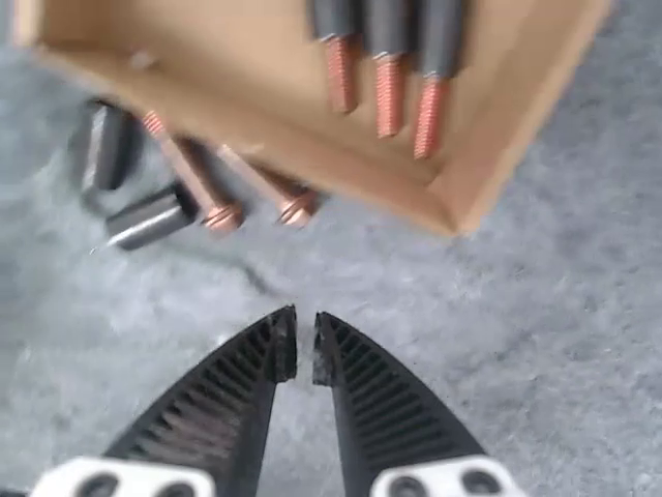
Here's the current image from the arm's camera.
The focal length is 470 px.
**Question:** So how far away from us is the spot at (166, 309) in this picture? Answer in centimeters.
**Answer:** About 23 cm

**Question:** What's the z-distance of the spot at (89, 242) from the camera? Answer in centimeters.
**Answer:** About 21 cm

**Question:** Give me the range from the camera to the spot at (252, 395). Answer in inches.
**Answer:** About 4 in

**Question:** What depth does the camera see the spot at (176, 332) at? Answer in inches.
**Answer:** About 9 in

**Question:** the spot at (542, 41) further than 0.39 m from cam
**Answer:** No

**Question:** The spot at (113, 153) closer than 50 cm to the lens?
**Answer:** Yes

